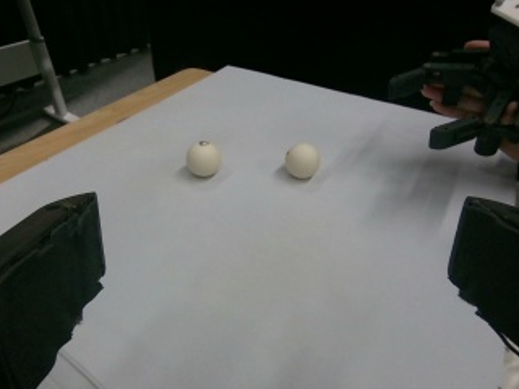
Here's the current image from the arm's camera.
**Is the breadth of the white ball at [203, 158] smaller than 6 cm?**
Yes.

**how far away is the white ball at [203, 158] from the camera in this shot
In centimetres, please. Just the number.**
39.4

